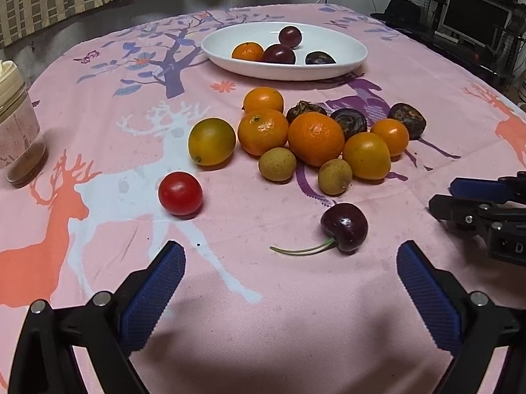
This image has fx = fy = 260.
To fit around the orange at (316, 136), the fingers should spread 4.4 centimetres.
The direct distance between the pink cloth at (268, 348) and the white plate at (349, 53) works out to 41.8 centimetres.
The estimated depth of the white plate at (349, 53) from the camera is 39.7 centimetres.
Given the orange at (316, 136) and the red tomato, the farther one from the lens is the orange.
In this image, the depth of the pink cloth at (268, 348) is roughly 11.3 centimetres.
